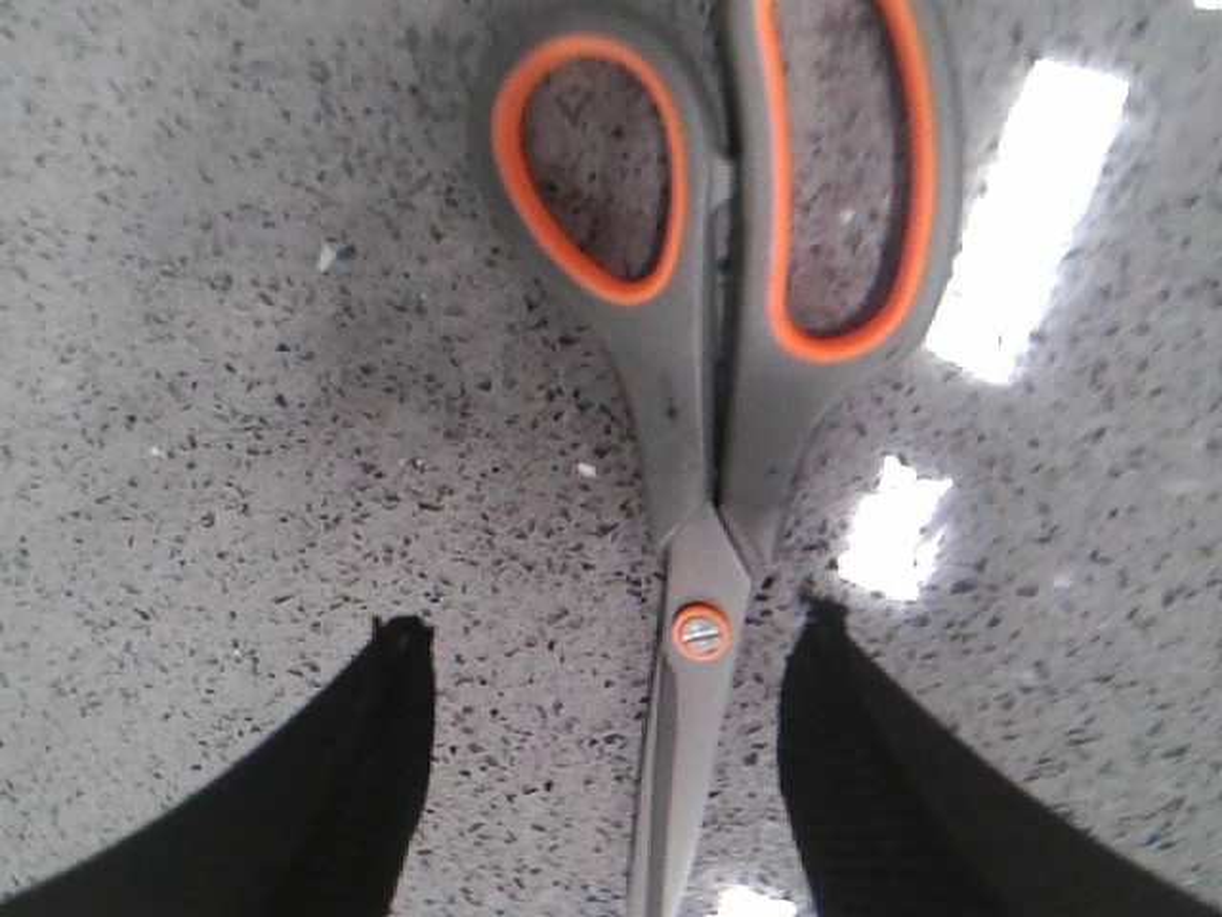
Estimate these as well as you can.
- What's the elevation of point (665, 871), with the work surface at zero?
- Approx. 0.0 cm.
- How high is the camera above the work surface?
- Approx. 16.7 cm.
